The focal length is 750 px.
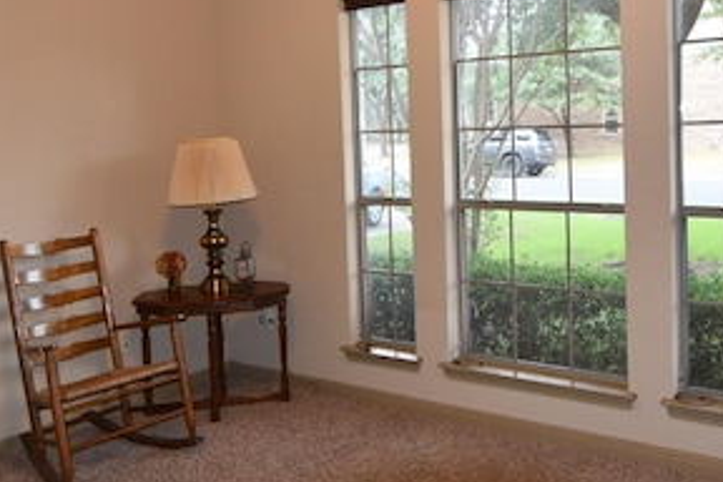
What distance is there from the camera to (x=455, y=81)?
3.61 m

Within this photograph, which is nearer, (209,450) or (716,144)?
(716,144)

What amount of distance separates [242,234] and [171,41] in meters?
1.17

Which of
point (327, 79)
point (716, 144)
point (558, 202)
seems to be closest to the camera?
point (716, 144)

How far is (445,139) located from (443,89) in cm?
25

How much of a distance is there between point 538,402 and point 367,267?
121 centimetres

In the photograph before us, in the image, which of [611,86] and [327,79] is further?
[327,79]

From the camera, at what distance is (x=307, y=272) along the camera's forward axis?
428 centimetres

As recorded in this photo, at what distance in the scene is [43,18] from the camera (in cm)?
378

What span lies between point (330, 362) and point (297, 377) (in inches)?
10.7

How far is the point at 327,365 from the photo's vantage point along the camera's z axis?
4285 millimetres

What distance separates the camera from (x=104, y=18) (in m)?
4.01

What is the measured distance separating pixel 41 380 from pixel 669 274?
9.73ft

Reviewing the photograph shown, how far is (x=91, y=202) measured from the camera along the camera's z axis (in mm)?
4084

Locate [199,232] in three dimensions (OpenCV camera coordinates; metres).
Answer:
(-0.92, -0.07, 4.56)

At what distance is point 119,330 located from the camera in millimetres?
3881

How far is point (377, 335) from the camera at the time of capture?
13.8ft

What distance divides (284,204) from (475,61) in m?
1.41

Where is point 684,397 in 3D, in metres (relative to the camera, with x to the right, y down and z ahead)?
(1.34, 0.64, 3.05)

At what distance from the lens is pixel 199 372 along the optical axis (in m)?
4.68

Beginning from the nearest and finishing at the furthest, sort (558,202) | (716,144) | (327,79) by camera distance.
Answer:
(716,144)
(558,202)
(327,79)

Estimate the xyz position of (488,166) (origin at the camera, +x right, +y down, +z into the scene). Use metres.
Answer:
(0.63, -0.37, 3.60)

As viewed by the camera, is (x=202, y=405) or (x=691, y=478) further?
(x=202, y=405)
